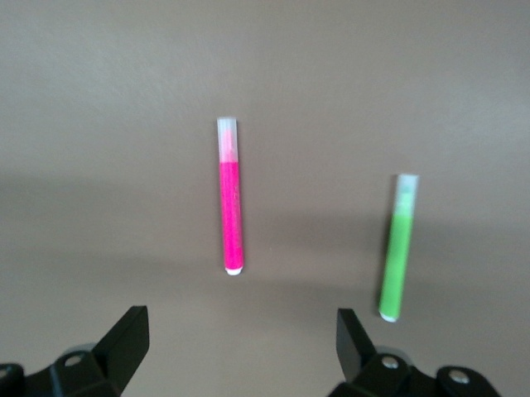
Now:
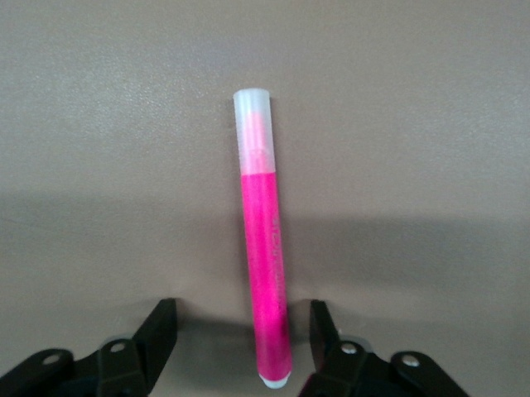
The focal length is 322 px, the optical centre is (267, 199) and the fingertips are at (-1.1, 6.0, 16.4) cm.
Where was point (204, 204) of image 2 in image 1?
[191, 182]
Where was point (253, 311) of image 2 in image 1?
[223, 232]
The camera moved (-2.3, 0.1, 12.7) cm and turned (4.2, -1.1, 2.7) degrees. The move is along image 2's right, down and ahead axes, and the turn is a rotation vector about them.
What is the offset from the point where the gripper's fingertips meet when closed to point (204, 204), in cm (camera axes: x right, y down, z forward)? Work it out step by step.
Match in image 1: (191, 182)
Lens distortion: small
With the camera's turn undone = (191, 182) rotated by (-4.2, 1.1, -2.7) degrees = (197, 209)
Disparity in x = 197 - 204 = -7 px, too small to triangulate
Depth ≈ 14.6 cm
Right of the camera = (x - centre x) · depth / focal length = (204 - 267) · 14.6 / 322 = -2.9 cm
Down from the camera = (y - centre y) · depth / focal length = (204 - 199) · 14.6 / 322 = 0.2 cm
Offset = (right, down, depth) - fingertips = (-2.9, 0.2, 14.6) - (-1.1, 6.0, 16.4) = (-1.8, -5.8, -1.8) cm
Would the fingertips close on that exact spot? no
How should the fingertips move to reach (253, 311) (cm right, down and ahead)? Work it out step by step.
Match in image 1: (223, 232)
Lens distortion: small
With the camera's turn undone = (223, 232) rotated by (-4.2, 1.1, -2.7) degrees = (231, 258)
Disparity in y = 258 - 311 = -53 px
Pixels from centre = 258 - 199 = 59 px
Depth = (focal length · move down - pixels from centre · move ahead) / disparity = (322 · 0.1 - 59 · 12.7) / (-53) = (32.2 - 749.3) / (-53) = -717.1 / (-53) = 13.5 cm
Right of the camera = (x - centre x) · depth / focal length = (253 - 267) · 13.5 / 322 = -0.6 cm
Down from the camera = (y - centre y) · depth / focal length = (311 - 199) · 13.5 / 322 = 4.7 cm
Offset = (right, down, depth) - fingertips = (-0.6, 4.7, 13.5) - (-1.1, 6.0, 16.4) = (0.5, -1.3, -2.9) cm
Would the fingertips close on that exact spot? maybe
